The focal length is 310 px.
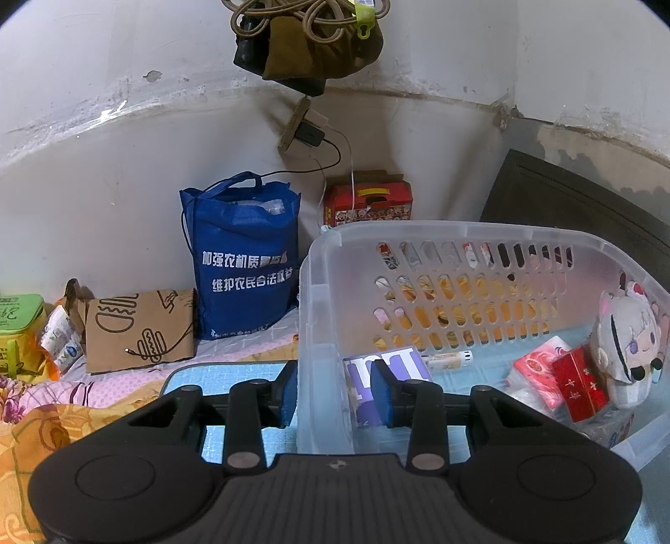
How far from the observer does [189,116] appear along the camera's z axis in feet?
1.811

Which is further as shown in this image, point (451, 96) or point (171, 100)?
point (451, 96)

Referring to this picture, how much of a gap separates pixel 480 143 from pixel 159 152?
1013 millimetres

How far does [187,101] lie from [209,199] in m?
0.242

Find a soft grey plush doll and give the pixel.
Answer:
(628,347)

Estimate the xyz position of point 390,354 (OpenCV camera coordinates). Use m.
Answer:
(0.038, 0.039, 0.206)

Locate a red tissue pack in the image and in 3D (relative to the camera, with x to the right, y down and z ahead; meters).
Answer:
(540, 373), at (0.167, 0.061, 0.207)

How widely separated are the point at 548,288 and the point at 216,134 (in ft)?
2.286

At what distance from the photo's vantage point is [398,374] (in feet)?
0.630

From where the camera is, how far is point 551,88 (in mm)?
715

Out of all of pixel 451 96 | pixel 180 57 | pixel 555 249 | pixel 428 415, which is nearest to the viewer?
pixel 428 415

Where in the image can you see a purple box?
[412,364]

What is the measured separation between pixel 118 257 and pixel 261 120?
48.8 cm

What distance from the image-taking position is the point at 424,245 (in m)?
0.212

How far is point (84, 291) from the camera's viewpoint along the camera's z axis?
0.636 metres

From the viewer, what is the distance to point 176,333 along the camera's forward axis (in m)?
0.682

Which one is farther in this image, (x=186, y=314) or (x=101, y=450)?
(x=186, y=314)

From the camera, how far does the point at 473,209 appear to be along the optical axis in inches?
43.21

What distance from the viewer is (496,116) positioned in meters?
0.891

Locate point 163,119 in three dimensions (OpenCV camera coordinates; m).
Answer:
(-0.376, -0.391, 0.527)

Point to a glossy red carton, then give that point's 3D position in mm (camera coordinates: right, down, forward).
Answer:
[580, 387], at (183, 67, 170)
